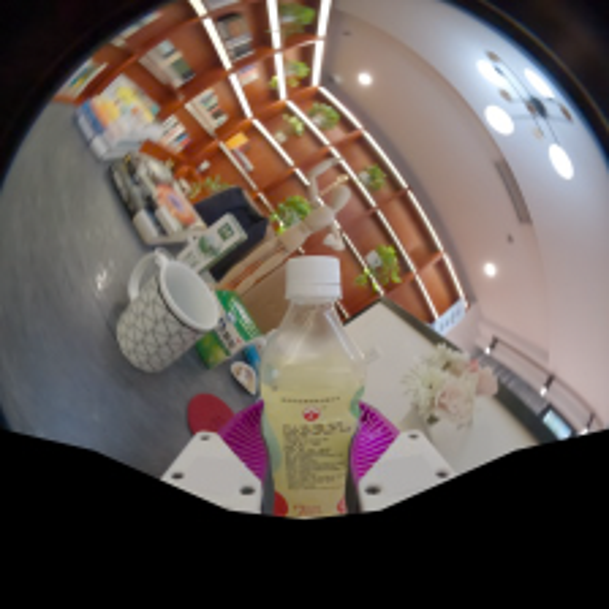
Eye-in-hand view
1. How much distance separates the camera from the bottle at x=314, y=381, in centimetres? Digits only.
10.2
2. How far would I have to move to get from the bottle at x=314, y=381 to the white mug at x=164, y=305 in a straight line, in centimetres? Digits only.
14.3
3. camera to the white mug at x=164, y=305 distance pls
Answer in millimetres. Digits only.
172
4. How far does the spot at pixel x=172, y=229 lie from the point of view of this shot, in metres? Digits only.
0.356
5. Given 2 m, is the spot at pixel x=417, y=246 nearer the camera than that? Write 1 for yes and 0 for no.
0
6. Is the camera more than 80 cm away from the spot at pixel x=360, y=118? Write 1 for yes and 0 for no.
1
